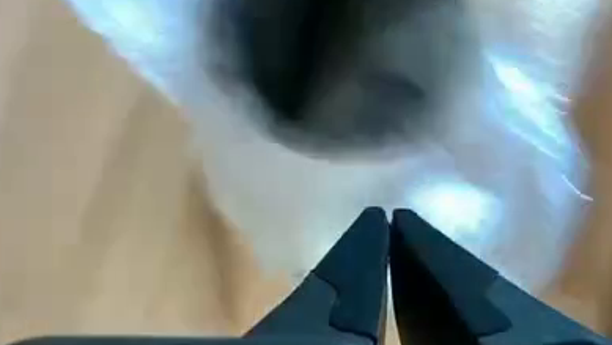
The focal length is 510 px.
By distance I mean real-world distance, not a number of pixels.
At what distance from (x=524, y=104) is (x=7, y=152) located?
9.51 inches

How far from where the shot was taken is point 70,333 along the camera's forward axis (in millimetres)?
238

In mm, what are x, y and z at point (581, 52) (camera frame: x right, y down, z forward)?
(142, -62, 248)

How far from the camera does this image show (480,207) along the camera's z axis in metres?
0.247

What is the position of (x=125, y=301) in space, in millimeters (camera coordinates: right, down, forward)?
(-80, 58, 239)

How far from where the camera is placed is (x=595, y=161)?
0.250m

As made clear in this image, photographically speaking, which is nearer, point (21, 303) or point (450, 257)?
point (450, 257)

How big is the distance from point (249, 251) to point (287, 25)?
0.462ft

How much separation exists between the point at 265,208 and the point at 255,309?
0.154 feet

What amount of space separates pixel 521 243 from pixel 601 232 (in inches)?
1.79

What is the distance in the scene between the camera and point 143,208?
0.237 meters

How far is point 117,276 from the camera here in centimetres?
23.8

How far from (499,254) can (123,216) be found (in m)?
0.180

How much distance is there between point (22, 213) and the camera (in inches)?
9.23

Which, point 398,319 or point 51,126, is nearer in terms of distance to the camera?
point 398,319

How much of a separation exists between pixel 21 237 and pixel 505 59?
0.787ft

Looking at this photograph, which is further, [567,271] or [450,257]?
[567,271]

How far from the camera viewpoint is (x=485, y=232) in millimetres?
247

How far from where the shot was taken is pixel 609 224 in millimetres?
252

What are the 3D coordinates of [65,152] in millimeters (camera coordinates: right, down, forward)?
(-105, -9, 234)

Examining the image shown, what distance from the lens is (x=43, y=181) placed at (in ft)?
0.769
